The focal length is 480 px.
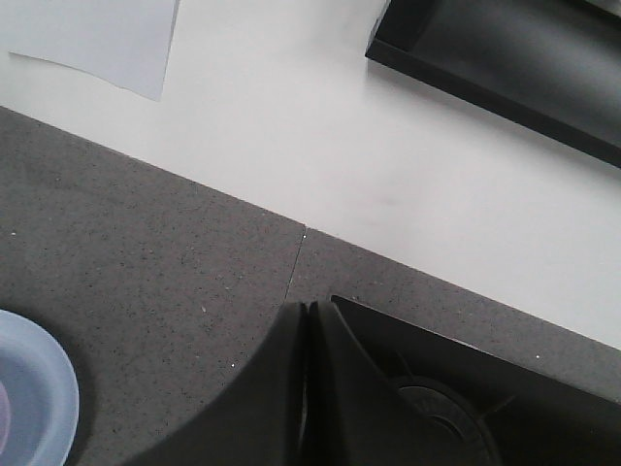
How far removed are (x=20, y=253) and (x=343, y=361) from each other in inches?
22.29

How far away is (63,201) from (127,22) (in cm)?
23.5

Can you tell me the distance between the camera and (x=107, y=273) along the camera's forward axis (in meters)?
0.564

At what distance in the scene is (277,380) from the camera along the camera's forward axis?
8.0cm

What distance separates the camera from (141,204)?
64.1 centimetres

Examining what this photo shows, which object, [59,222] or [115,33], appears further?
[59,222]

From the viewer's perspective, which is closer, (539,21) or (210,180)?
(539,21)

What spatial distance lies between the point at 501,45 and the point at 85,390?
512mm

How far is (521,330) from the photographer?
2.350 ft

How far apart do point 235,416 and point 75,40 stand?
605 millimetres

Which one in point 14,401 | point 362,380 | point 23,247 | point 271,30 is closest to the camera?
point 362,380

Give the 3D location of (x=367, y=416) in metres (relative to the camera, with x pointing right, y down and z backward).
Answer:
(0.008, 0.027, -0.070)

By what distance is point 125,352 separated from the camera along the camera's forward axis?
0.513 m

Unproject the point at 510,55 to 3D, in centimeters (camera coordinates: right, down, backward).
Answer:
(18.2, -15.9, -43.5)

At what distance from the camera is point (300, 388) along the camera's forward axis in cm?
8.1

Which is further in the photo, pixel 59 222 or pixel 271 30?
pixel 59 222

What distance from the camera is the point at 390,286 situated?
690 mm

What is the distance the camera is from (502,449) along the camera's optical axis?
57.4 centimetres

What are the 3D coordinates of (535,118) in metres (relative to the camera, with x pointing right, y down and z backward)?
(0.220, -0.109, -0.469)

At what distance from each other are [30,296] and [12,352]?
0.236 ft

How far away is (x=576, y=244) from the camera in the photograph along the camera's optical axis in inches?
24.86

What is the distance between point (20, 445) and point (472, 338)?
545mm

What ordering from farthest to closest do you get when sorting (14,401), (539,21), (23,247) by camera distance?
(23,247), (14,401), (539,21)
